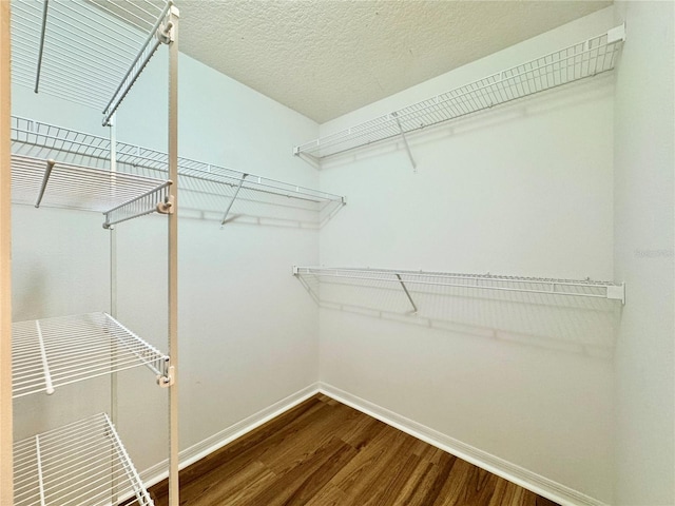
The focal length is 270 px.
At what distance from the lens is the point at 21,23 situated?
975 mm

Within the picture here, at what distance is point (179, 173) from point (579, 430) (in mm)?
2399

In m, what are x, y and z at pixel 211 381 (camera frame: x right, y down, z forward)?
(-0.76, 0.77, 1.64)

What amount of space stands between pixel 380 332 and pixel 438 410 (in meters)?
0.59

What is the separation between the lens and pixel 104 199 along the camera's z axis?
3.34ft

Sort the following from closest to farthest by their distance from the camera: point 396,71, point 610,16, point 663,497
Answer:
point 663,497
point 610,16
point 396,71

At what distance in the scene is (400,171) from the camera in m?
1.85

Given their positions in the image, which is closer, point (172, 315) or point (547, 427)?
point (172, 315)

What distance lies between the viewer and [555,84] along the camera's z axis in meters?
1.32

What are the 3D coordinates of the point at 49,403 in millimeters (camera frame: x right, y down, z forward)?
(-1194, 622, 1121)

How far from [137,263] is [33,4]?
108cm

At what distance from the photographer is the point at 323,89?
1840mm

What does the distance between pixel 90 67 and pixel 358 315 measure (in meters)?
2.00

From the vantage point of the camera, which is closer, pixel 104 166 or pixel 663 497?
pixel 663 497

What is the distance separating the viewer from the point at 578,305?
4.20 ft

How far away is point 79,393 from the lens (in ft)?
3.92

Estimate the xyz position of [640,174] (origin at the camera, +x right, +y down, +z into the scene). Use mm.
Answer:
(890, -231, 794)

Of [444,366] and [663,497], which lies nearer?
[663,497]

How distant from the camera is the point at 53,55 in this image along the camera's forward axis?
111cm

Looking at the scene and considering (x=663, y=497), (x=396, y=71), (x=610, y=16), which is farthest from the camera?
(x=396, y=71)

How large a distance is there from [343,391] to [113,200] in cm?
196

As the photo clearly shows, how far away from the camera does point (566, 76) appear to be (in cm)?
129

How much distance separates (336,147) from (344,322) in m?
1.40
